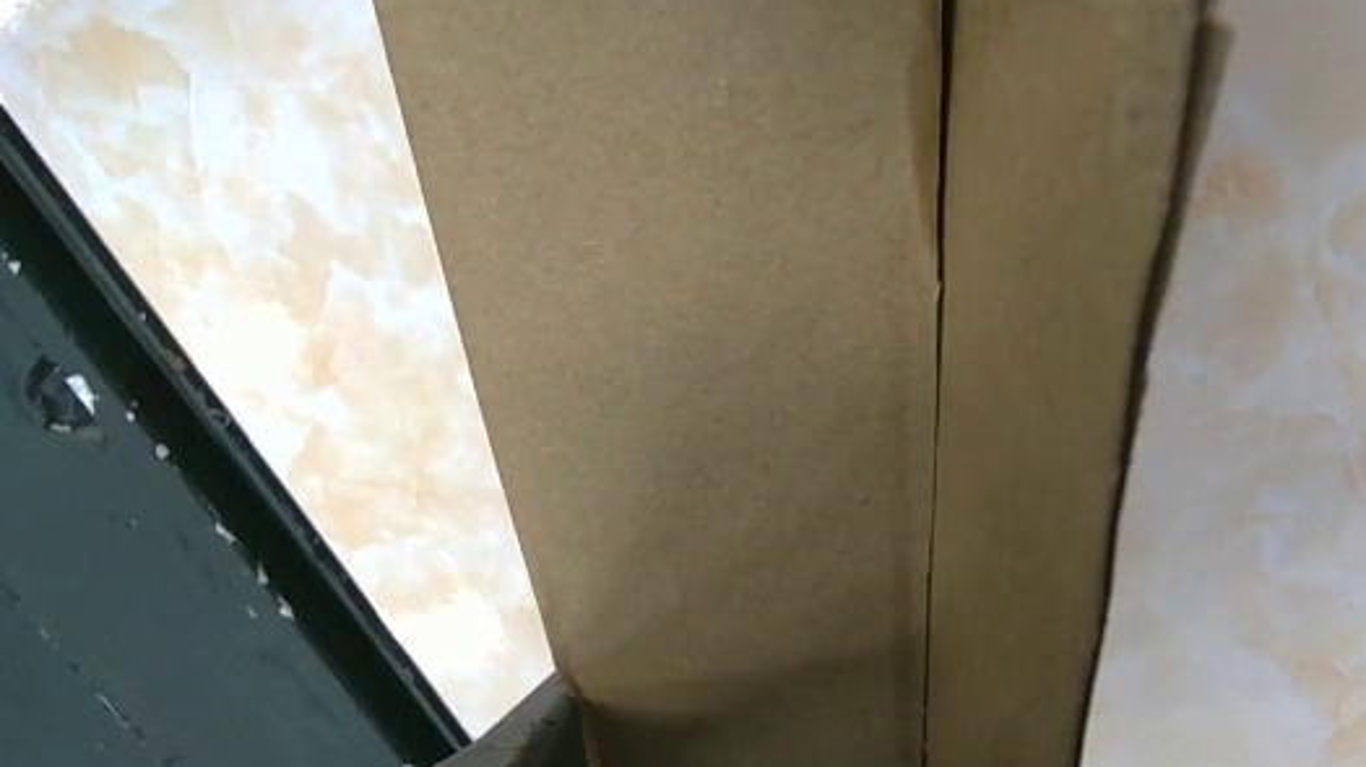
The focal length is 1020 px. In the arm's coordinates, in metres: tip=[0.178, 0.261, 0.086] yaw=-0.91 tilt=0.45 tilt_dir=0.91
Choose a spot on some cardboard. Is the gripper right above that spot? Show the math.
Cardboard: at (672, 113)
Going straight down, the gripper lands at: (765, 677)
Gap right in the picture: about -0.002 m
Gap up in the picture: about 0.077 m
Picture right, in the arm's axes = (cos(yaw), sin(yaw)) = (cos(-0.91), sin(-0.91)) = (0.614, -0.790)
Picture up, in the arm's axes = (-sin(yaw), cos(yaw)) = (0.790, 0.614)
Move = gap right * picture right + gap up * picture up = -0.002 * (0.614, -0.790) + 0.077 * (0.790, 0.614) = (0.060, 0.049) m
Goal = tip + move = (0.178, 0.261) + (0.060, 0.049) = (0.238, 0.310) m
Distance to move = sqrt(0.060^2 + 0.049^2) = 0.077 m
Lined up (within 0.02 m)? 0.077 >= 0.02, so no
